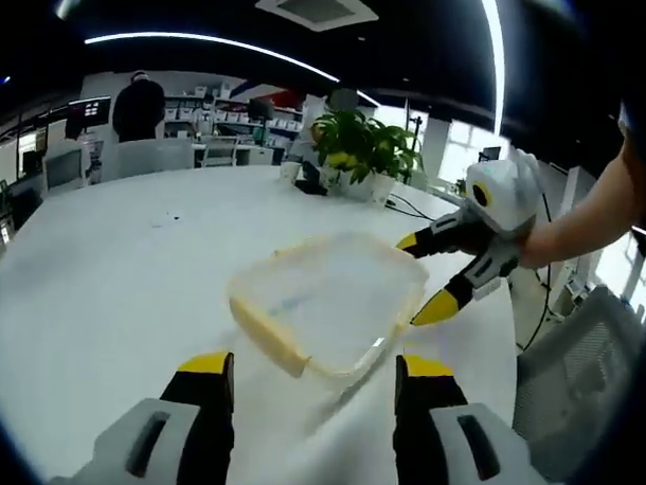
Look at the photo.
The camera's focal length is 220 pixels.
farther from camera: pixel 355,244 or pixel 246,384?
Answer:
pixel 355,244
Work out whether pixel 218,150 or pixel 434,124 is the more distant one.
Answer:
pixel 434,124
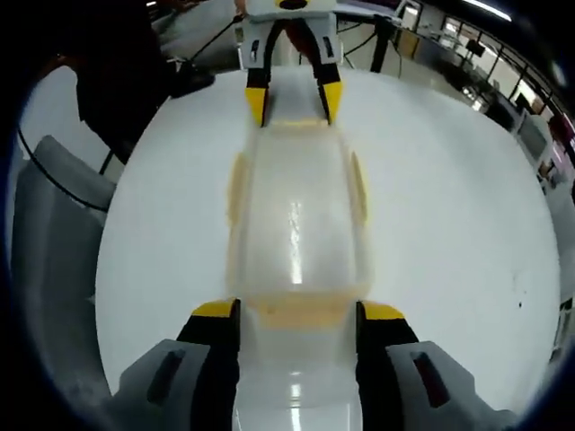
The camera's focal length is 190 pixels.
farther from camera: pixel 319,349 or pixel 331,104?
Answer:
pixel 331,104
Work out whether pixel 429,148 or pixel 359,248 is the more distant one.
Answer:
pixel 429,148
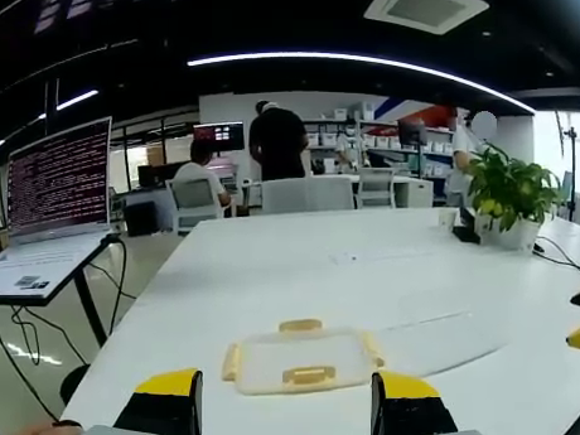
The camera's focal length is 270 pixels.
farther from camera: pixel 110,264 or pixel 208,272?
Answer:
pixel 110,264
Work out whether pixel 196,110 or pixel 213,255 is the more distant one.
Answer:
pixel 196,110
